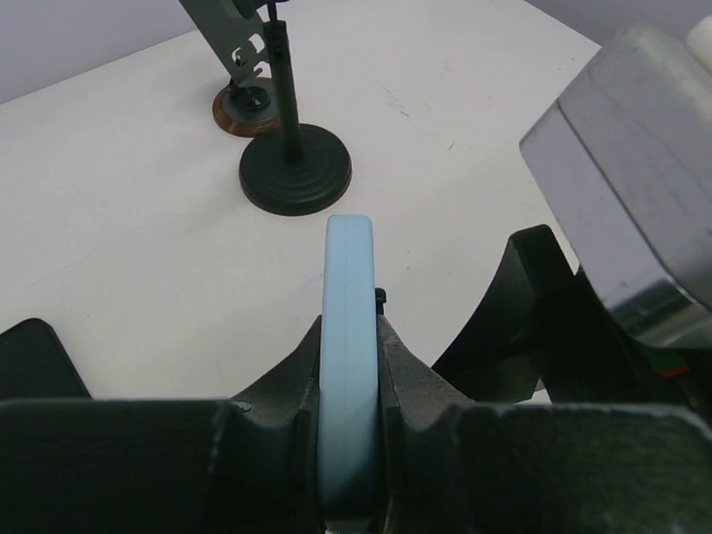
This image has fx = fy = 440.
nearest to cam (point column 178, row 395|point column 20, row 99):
Point column 178, row 395
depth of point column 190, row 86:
0.505 m
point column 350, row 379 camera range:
0.092 m
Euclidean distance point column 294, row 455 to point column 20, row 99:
0.612 m
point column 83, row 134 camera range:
0.463 m
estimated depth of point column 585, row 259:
0.069 m
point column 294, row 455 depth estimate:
0.057 m
